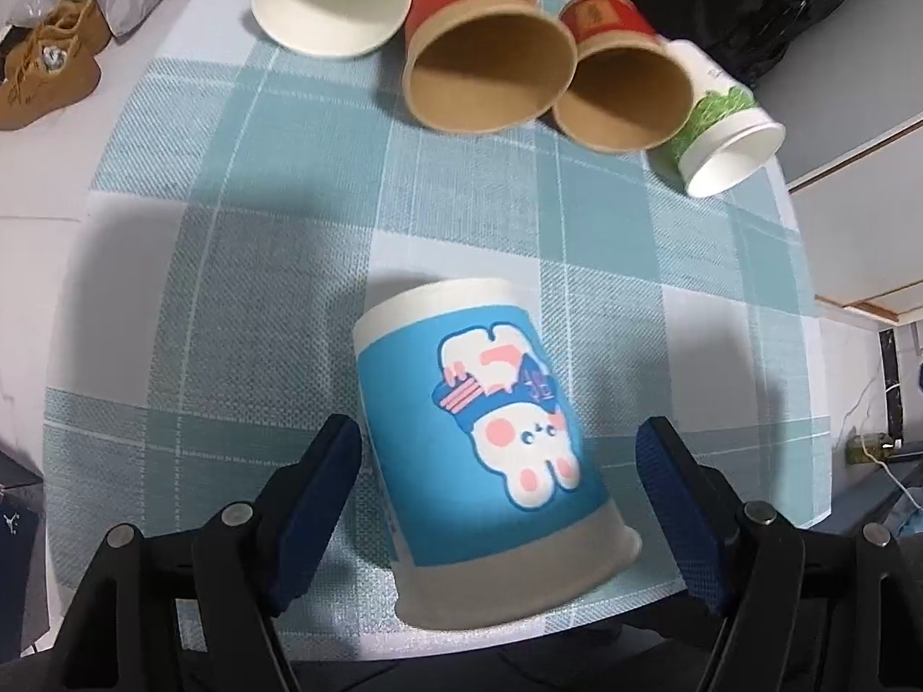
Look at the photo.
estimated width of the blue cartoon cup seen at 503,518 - 5.0 cm
